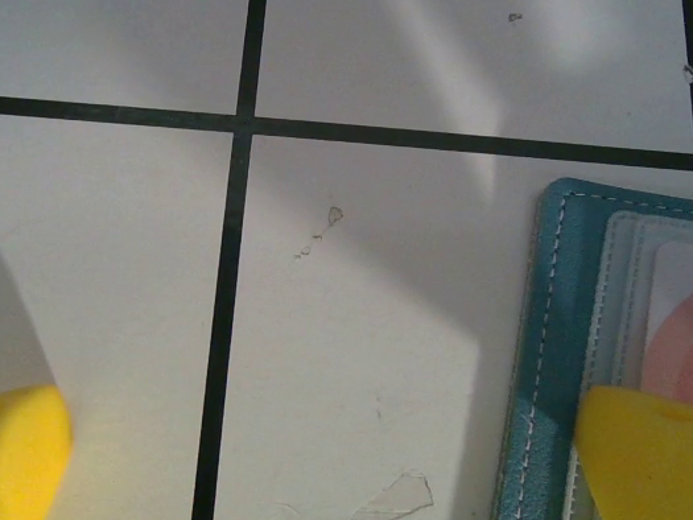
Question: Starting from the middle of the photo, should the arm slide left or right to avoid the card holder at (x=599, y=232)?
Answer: Left

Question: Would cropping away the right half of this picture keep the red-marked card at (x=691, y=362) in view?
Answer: No

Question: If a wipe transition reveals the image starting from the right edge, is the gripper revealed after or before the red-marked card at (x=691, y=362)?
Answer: After

